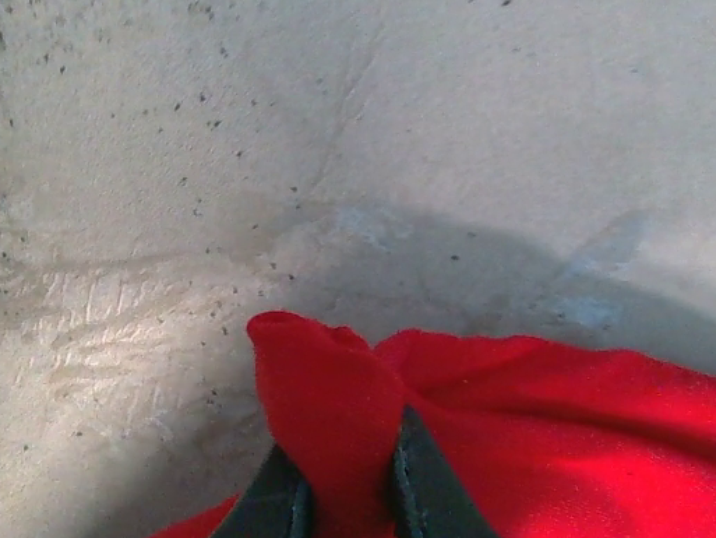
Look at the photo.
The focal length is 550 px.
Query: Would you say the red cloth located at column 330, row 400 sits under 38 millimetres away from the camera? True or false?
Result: false
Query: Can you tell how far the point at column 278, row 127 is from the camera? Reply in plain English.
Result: It's roughly 163 millimetres from the lens.
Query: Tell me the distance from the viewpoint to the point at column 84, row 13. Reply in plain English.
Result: The camera is 158 millimetres from the point at column 84, row 13.
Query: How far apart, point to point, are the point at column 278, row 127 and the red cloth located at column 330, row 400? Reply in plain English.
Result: Approximately 108 millimetres.
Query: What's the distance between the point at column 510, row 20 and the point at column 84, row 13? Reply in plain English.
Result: That's roughly 130 millimetres.
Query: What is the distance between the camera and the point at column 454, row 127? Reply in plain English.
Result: Estimated at 167 millimetres.
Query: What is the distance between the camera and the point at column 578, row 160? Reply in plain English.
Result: Close to 171 millimetres.
